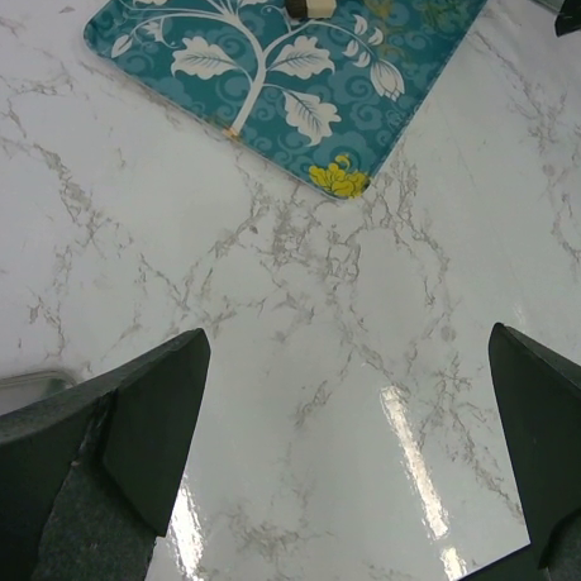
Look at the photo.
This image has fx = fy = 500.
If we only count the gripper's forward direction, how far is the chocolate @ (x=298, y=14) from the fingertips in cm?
38.5 cm

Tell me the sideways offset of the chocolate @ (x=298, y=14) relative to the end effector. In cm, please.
left: 4.5 cm

